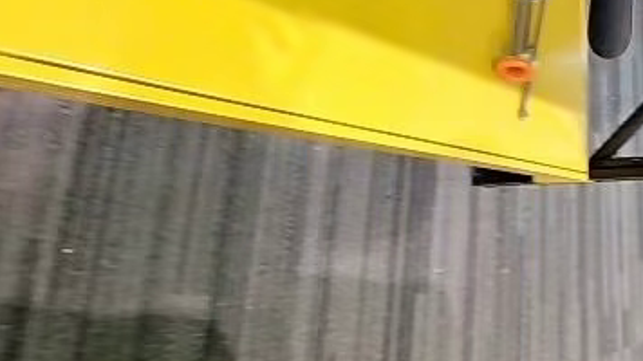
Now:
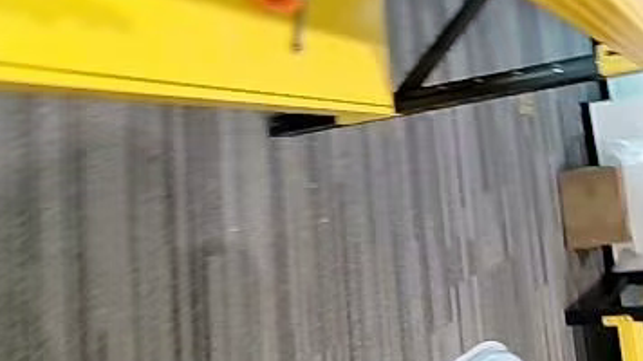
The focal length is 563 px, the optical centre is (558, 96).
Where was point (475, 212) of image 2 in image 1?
[632, 281]
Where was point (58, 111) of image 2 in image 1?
[327, 150]
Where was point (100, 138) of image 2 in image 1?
[353, 175]
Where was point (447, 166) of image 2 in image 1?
[611, 231]
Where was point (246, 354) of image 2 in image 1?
out of view
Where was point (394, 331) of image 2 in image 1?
out of view
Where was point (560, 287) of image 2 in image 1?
out of view
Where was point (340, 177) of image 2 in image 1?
[522, 231]
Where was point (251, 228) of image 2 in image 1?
[449, 271]
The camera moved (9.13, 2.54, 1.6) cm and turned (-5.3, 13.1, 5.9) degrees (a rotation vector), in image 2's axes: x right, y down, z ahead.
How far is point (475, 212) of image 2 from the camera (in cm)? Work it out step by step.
Same point in image 1: (632, 281)
Lens distortion: small
Without the rotation = (632, 281) rotated by (5.3, -13.1, -5.9) degrees = (518, 222)
Shift in x = 518 - 475 = 43 px
Pixels from centre = 518 - 558 = -40 px
Depth = (focal length * move right - pixels from centre * move ahead) / shift = (563 * 9.13 - (-40) * 1.6) / 43 = (5140.19 - (-64)) / 43 = 5204.19 / 43 = 121.0 cm
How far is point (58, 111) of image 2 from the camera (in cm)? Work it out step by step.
Same point in image 1: (327, 150)
Lens distortion: too large to triangulate
Estimated depth ≈ 55.6 cm
